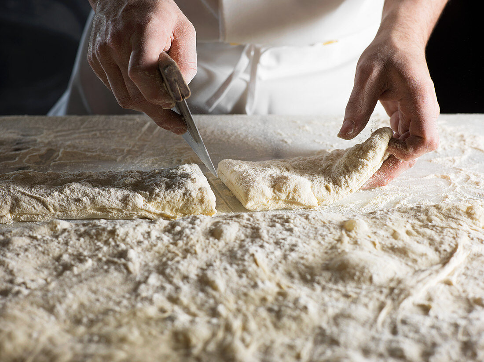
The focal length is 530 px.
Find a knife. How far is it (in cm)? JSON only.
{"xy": [182, 107], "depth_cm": 62.0}
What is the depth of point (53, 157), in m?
0.77
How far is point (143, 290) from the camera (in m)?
0.48
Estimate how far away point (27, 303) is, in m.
0.47
